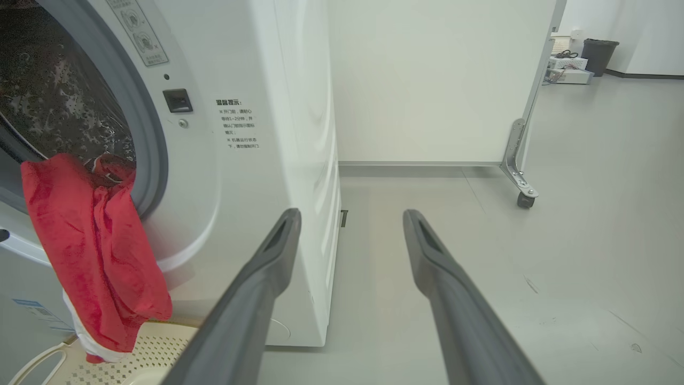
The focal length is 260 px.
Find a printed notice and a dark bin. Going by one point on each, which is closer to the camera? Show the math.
Printed notice: at (238, 121), depth ≈ 23.3 cm
Dark bin: at (597, 52), depth ≈ 281.6 cm
Comparison: 23.3 < 281.6
Answer: printed notice
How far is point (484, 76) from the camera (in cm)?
79.6
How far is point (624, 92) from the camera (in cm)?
218.8
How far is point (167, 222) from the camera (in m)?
0.332
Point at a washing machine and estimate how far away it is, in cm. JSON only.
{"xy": [179, 84], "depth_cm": 23.1}
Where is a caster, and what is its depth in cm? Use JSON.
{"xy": [526, 201], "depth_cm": 84.0}
